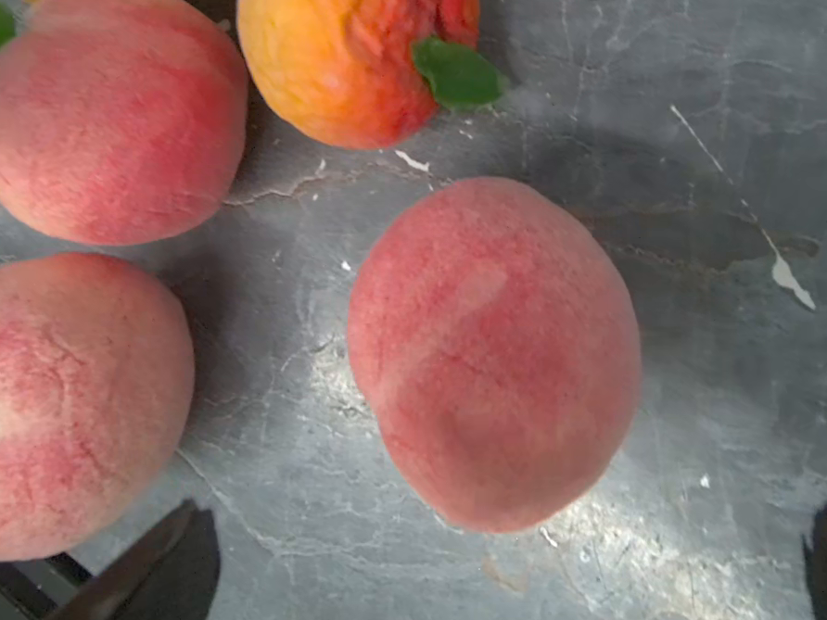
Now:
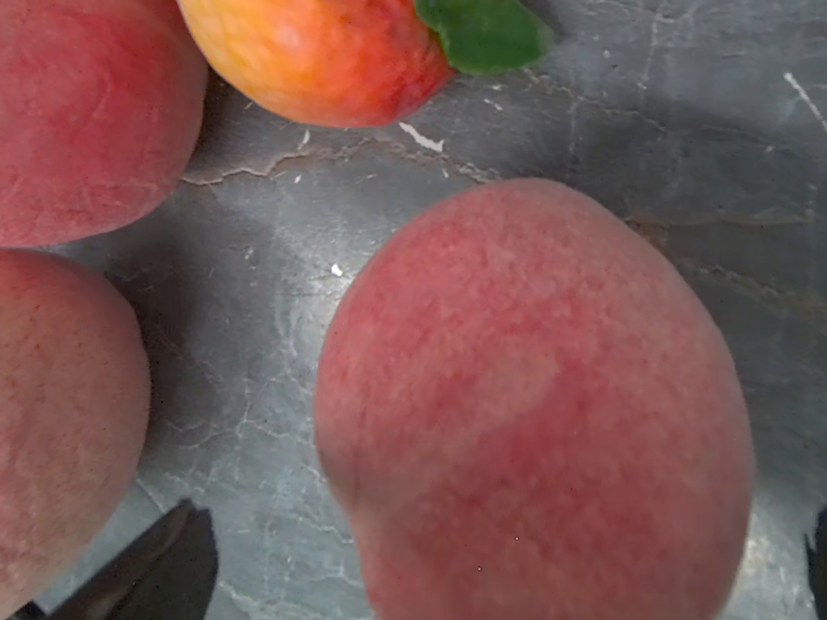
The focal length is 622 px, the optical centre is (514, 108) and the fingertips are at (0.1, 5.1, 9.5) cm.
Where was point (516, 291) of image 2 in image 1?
[482, 234]
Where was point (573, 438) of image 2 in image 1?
[517, 315]
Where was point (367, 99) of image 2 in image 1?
[381, 123]
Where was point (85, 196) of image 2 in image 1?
[169, 202]
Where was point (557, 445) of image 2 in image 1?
[507, 319]
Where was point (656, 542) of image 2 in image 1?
[567, 374]
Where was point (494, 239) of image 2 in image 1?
[467, 206]
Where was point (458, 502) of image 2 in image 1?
[446, 359]
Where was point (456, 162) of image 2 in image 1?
[438, 178]
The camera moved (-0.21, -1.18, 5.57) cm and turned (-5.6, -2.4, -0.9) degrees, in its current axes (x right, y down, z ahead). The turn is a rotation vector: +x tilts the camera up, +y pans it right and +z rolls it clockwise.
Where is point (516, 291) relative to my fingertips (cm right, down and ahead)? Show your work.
In image 1: (482, 234)
Lens distortion: small
Corrected for the turn = (482, 234) rotated by (5.6, 2.4, 0.9) degrees = (507, 171)
Parallax in y = 171 - 291 = -120 px
Pixels from centre = 171 - 108 = 63 px
Depth = (focal length * move down - pixels from centre * move ahead) / parallax = (622 * (-1.18) - 63 * 5.57) / (-120) = (-733.96 - 350.91) / (-120) = -1084.87 / (-120) = 9.0 cm
Right of the camera ≈ 0.0 cm
Down from the camera ≈ 2.5 cm
From the fingertips = (right, down, depth) - fingertips = (0.0, 2.5, 9.0) - (0.1, 5.1, 9.5) = (-0.1, -2.6, -0.5) cm
Between the fingers? no
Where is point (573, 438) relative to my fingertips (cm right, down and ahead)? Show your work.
In image 1: (517, 315)
Lens distortion: small
Corrected for the turn = (517, 315) rotated by (5.6, 2.4, 0.9) degrees = (540, 250)
Parallax in y = 250 - 438 = -188 px
Pixels from centre = 250 - 108 = 142 px
Depth = (focal length * move down - pixels from centre * move ahead) / parallax = (622 * (-1.18) - 142 * 5.57) / (-188) = (-733.96 - 790.94) / (-188) = -1524.9 / (-188) = 8.1 cm
Right of the camera ≈ 0.8 cm
Down from the camera ≈ 4.0 cm
From the fingertips = (right, down, depth) - fingertips = (0.8, 4.0, 8.1) - (0.1, 5.1, 9.5) = (0.7, -1.1, -1.4) cm
Between the fingers? maybe
